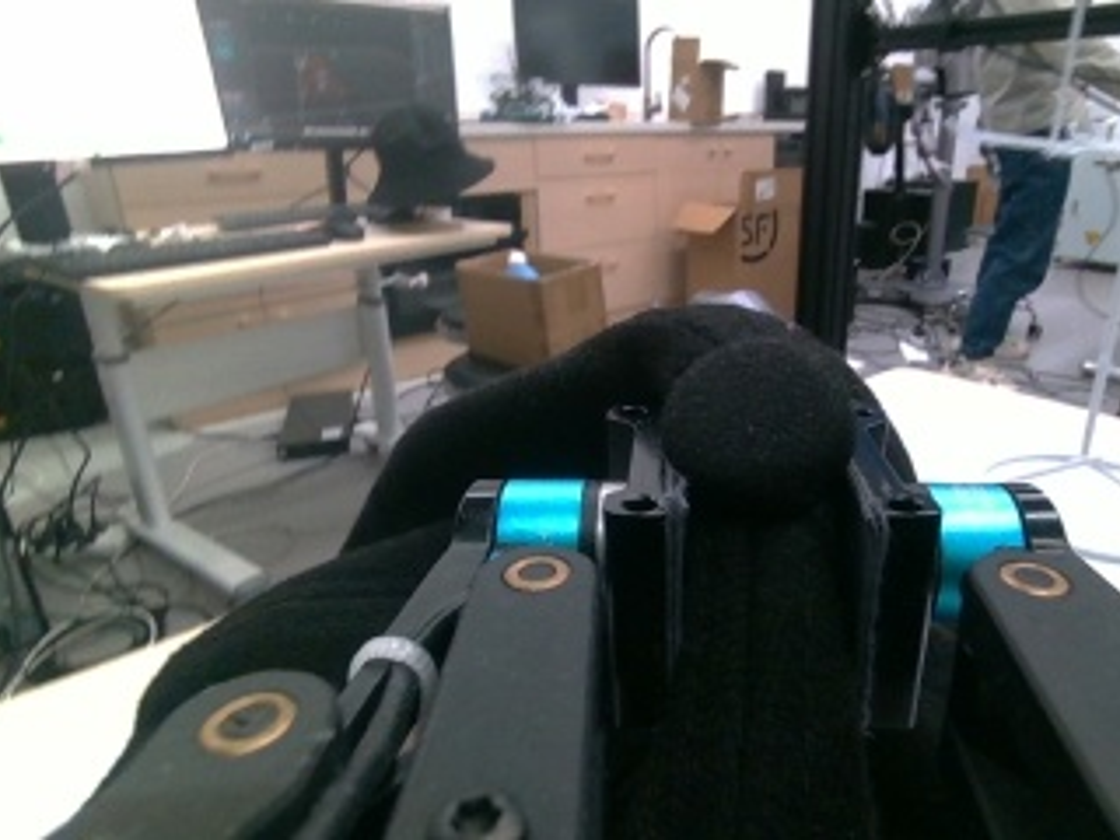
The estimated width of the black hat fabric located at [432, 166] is 19 cm.
